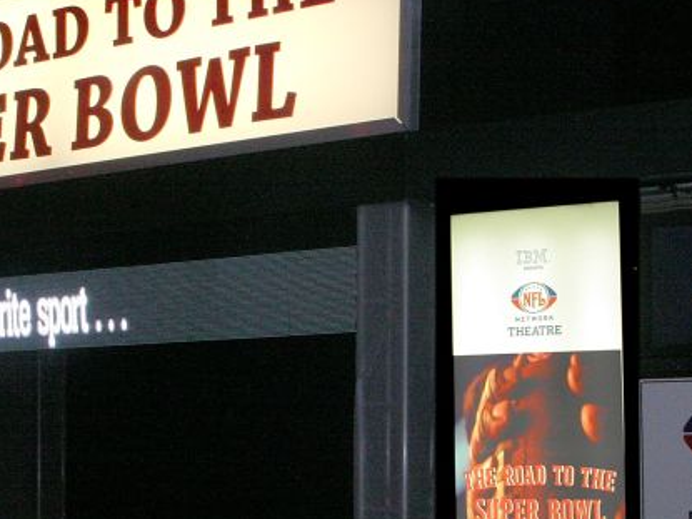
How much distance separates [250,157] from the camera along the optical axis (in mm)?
6957

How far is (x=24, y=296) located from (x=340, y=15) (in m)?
2.52

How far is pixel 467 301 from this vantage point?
6.47 metres

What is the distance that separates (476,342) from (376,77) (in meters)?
1.11

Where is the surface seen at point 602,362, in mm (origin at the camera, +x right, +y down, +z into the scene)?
(964, 389, 6144)

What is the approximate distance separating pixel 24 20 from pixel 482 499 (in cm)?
316

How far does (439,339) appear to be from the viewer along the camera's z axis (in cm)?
649

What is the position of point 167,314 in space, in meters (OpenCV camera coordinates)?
(-0.82, 0.25, 7.49)

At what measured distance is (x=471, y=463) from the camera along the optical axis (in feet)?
20.9

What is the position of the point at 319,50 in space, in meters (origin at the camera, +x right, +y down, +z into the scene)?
(-0.11, -0.83, 6.57)

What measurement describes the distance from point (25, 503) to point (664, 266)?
552cm

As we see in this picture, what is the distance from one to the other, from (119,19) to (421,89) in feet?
5.37

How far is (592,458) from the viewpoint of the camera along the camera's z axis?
6.12 metres

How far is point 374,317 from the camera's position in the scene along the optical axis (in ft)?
21.7

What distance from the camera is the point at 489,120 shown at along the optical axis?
6.58 m

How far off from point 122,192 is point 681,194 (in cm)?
251

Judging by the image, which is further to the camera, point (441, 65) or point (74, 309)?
point (74, 309)

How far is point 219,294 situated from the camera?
24.1ft

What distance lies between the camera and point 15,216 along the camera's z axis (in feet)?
25.9

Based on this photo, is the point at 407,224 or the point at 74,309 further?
the point at 74,309
